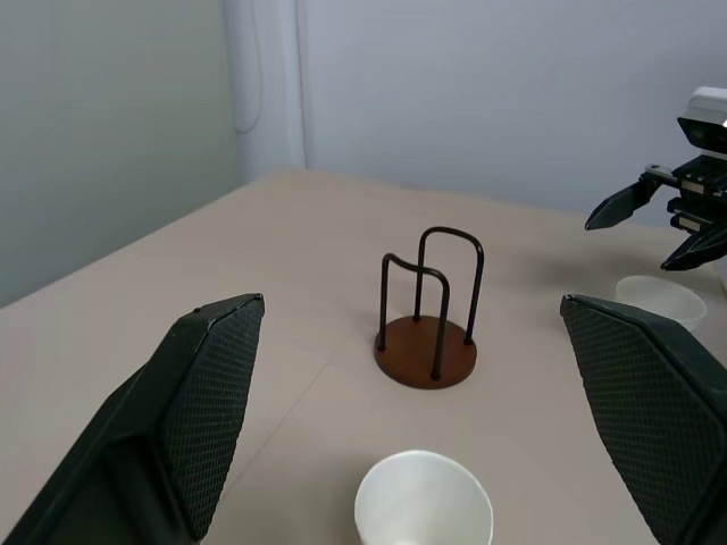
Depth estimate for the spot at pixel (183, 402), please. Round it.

6 centimeters, roughly.

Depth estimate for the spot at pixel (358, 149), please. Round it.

93 centimeters, roughly.

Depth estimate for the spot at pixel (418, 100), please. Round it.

85 centimeters, roughly.

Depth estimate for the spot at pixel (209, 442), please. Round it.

7 centimeters, roughly.

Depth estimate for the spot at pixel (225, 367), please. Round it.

8 centimeters, roughly.

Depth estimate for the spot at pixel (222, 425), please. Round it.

8 centimeters, roughly.

